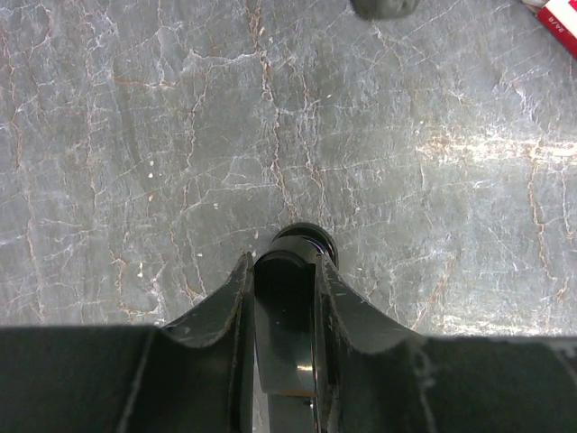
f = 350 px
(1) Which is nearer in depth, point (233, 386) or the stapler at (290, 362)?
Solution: point (233, 386)
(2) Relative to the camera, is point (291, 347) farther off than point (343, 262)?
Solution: no
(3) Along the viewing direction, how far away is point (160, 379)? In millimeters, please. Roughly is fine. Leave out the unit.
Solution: 44
